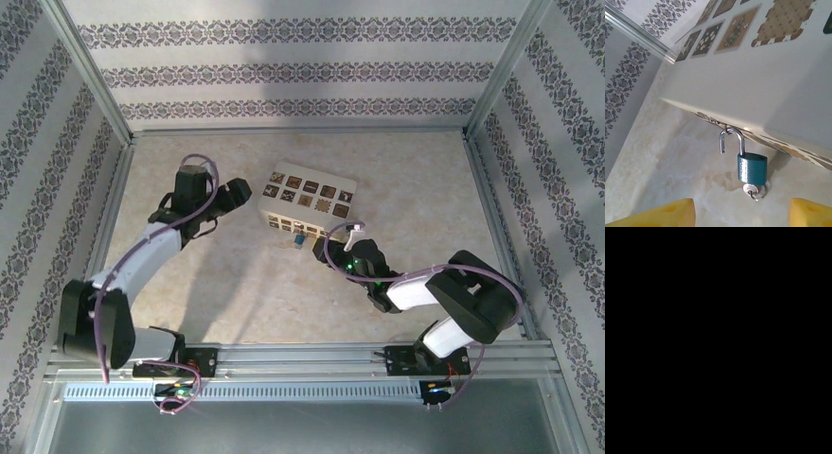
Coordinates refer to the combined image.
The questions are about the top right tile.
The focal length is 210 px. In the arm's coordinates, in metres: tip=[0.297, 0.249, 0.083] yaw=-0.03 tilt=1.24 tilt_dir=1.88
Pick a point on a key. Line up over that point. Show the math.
Key: at (754, 190)
Spot straight below the gripper: (741, 208)
Offset right in the picture ≈ -0.050 m (as if seen from straight overhead; perspective puts the point's pixel right of the landing spot)
Offset up in the picture ≈ 0.042 m
Picture right, in the arm's axes = (cos(yaw), sin(yaw)) = (cos(-0.03), sin(-0.03)) = (1.000, -0.030)
Picture up, in the arm's axes = (-sin(yaw), cos(yaw)) = (0.030, 1.000)
Move = offset right · picture right + offset up · picture up = -0.050 · (1.000, -0.030) + 0.042 · (0.030, 1.000) = (-0.049, 0.044) m
Goal = tip + move = (0.297, 0.249) + (-0.049, 0.044) = (0.248, 0.293) m
Distance to move = √((-0.049)² + 0.044²) = 0.066 m
Lined up already (within 0.02 m)? 0.066 ≥ 0.02, so no
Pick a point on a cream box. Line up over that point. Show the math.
Cream box: at (820, 90)
Spot straight below the gripper: (741, 208)
Offset right in the picture ≈ 0.051 m
Offset up in the picture ≈ 0.029 m
Picture right, in the arm's axes = (cos(yaw), sin(yaw)) = (cos(-0.03), sin(-0.03)) = (1.000, -0.030)
Picture up, in the arm's axes = (-sin(yaw), cos(yaw)) = (0.030, 1.000)
Move = offset right · picture right + offset up · picture up = 0.051 · (1.000, -0.030) + 0.029 · (0.030, 1.000) = (0.052, 0.027) m
Goal = tip + move = (0.297, 0.249) + (0.052, 0.027) = (0.349, 0.276) m
Distance to move = √(0.052² + 0.027²) = 0.059 m
Lined up already (within 0.02 m)? 0.059 ≥ 0.02, so no
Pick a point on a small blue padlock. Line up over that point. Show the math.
Small blue padlock: at (752, 167)
Spot straight below the gripper: (741, 208)
Offset right in the picture ≈ -0.034 m (as if seen from straight overhead; perspective puts the point's pixel right of the landing spot)
Offset up in the picture ≈ 0.050 m
Picture right, in the arm's axes = (cos(yaw), sin(yaw)) = (cos(-0.03), sin(-0.03)) = (1.000, -0.030)
Picture up, in the arm's axes = (-sin(yaw), cos(yaw)) = (0.030, 1.000)
Move = offset right · picture right + offset up · picture up = -0.034 · (1.000, -0.030) + 0.050 · (0.030, 1.000) = (-0.033, 0.051) m
Goal = tip + move = (0.297, 0.249) + (-0.033, 0.051) = (0.264, 0.300) m
Distance to move = √((-0.033)² + 0.051²) = 0.061 m
Lined up already (within 0.02 m)? 0.061 ≥ 0.02, so no
